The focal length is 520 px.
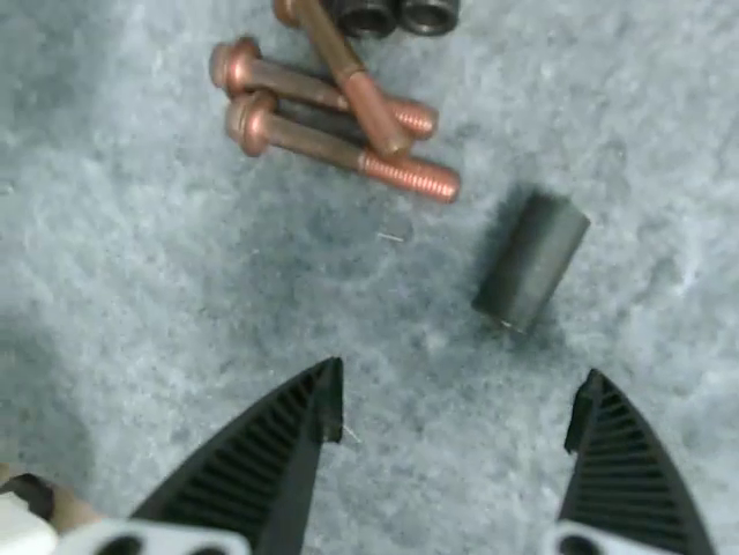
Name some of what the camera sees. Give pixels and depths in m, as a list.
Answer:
- lone sleeve [531, 260]: 0.137 m

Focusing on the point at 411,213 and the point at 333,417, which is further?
the point at 411,213

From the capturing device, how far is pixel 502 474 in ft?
0.470

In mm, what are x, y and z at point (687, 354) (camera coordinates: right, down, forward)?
(77, 19, 133)

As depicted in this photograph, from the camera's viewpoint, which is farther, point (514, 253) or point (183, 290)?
point (183, 290)

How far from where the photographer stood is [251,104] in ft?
0.530

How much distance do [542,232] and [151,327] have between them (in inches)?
5.17

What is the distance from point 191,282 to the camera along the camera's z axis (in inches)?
6.93

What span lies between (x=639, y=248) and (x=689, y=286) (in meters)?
0.015

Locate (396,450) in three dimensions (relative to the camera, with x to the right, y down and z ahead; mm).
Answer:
(4, 50, 152)

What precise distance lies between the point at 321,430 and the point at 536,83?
0.111m

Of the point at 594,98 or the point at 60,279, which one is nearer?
the point at 594,98

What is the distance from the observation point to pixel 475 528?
0.144m

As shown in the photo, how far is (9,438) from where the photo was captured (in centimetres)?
19.3

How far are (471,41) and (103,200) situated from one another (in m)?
0.138

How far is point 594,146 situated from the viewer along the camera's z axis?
143 mm

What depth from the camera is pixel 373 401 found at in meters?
0.155

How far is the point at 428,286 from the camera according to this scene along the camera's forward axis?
0.502 ft
